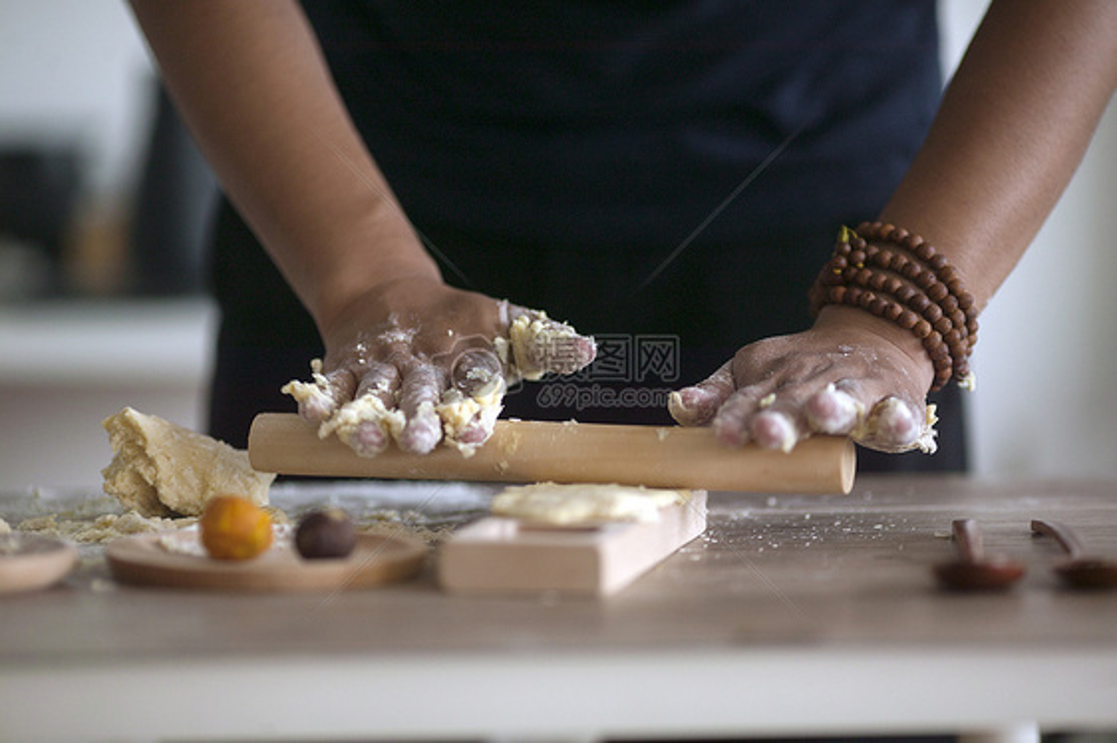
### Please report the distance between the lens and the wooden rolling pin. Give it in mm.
834 mm.

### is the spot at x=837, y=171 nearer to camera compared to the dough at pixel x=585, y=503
No.

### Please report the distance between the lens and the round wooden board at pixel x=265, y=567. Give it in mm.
699 mm.

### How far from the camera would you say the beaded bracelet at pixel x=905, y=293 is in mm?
861 mm.

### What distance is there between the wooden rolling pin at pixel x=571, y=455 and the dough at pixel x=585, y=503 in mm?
92 mm.

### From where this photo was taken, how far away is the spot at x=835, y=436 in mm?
803 mm.

